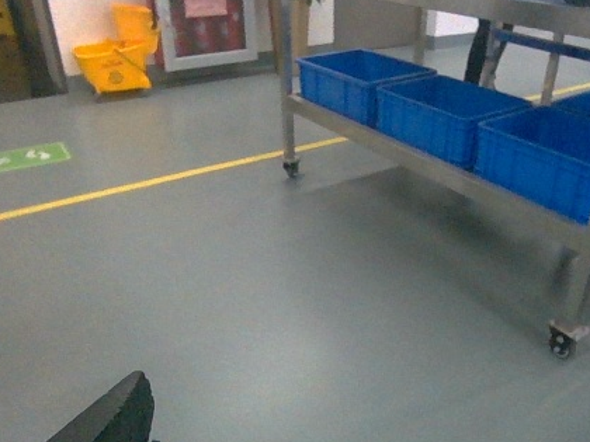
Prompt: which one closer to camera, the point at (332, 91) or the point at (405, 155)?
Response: the point at (405, 155)

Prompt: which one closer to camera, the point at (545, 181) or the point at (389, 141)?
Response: the point at (545, 181)

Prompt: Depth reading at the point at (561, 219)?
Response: 4.7 ft

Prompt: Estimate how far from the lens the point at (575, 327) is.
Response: 4.8 ft

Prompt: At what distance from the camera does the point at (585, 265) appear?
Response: 4.5 ft

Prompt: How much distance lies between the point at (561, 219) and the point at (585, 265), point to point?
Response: 0.4 ft

